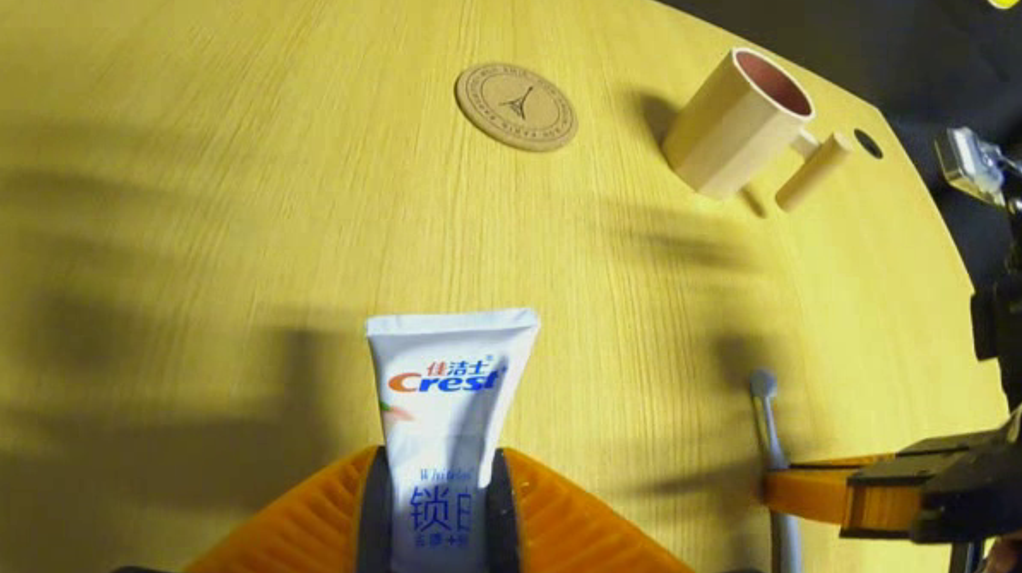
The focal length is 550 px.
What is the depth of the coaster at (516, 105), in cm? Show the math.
Physical size ≈ 9.4 cm
Edge pixels: (457, 77), (574, 135)
Size in pixels = √((574 - 457)² + (135 - 77)²) = 131 px
Distance from the camera = focal length × physical size / size in pixels = 550 × 9.4 / 131 = 39.5 cm
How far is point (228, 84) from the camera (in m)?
0.309
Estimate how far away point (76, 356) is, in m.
0.191
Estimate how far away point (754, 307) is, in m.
0.326
